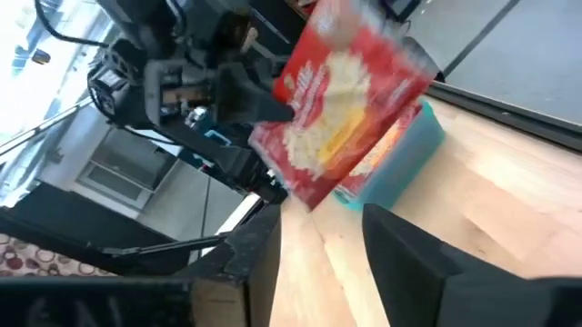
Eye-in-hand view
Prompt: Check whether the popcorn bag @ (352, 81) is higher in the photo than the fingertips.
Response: yes

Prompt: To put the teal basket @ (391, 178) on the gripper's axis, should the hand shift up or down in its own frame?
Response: down

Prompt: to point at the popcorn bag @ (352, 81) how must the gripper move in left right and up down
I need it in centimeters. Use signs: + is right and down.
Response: (3.2, -3.8)

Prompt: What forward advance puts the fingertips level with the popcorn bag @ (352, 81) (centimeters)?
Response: 11.8

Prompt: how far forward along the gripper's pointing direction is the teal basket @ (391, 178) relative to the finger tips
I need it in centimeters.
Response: 28.0

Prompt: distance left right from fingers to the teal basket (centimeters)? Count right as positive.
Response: 12.7

